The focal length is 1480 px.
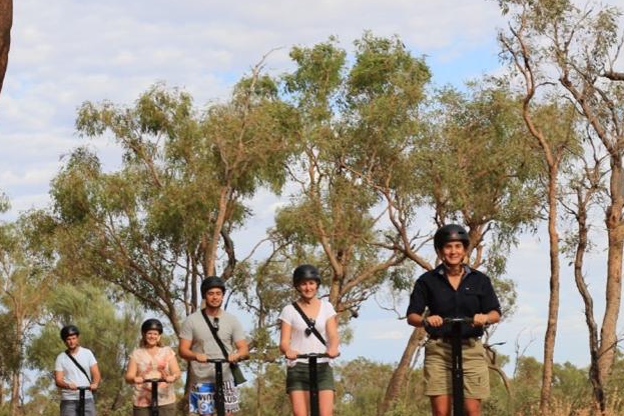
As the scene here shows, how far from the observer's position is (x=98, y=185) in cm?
4161

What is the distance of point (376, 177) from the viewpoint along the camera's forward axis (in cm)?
3928

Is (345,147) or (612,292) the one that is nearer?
(612,292)

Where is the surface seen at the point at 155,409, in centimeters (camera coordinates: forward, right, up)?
(1606, -170, -219)

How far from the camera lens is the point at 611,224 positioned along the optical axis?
29.6 m

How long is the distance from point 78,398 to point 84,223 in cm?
2370

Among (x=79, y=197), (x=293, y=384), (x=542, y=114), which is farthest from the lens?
(x=79, y=197)

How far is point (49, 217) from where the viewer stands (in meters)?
42.4

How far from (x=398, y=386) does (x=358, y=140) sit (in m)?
6.64

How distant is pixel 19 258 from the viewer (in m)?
59.2

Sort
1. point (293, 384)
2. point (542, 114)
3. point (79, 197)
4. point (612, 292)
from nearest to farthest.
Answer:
point (293, 384) < point (612, 292) < point (542, 114) < point (79, 197)

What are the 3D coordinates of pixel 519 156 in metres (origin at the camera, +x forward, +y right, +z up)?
(37.32, 5.21, 1.30)

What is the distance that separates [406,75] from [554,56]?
29.2 feet

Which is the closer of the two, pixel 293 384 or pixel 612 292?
pixel 293 384

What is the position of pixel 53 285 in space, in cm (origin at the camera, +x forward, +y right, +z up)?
(4805, -840, -252)

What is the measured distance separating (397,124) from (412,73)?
2253 millimetres

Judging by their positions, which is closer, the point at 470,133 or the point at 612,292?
the point at 612,292

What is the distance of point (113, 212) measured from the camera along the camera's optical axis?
138 ft

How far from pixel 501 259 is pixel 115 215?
10.9 metres

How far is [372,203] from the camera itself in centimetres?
3968

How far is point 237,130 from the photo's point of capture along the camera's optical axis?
4054 cm

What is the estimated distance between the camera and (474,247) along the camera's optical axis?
3944 centimetres

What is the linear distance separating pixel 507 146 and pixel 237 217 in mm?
8627
